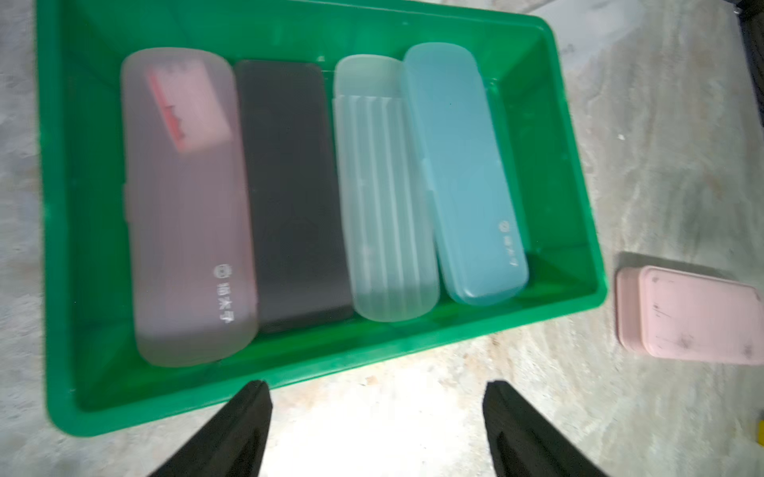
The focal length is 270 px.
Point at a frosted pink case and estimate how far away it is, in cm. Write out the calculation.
Position in the image: (690, 317)
Endpoints: (686, 360), (694, 274)
Apparent size = sqrt((694 - 686)^2 + (360 - 274)^2) = 86 px
Physical size: about 9.4 cm
Depth = focal length * physical size / apparent size = 270 * 9.4 / 86 = 29.5 cm
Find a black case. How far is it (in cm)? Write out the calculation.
Position in the image: (301, 265)
Endpoints: (281, 62), (306, 326)
Apparent size = sqrt((306 - 281)^2 + (326 - 62)^2) = 265 px
Physical size: about 19.4 cm
Depth = focal length * physical size / apparent size = 270 * 19.4 / 265 = 19.8 cm
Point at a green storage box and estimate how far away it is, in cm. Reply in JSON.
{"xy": [107, 393], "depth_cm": 14.3}
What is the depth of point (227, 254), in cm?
19.1
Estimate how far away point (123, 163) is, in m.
0.180
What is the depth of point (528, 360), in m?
0.269
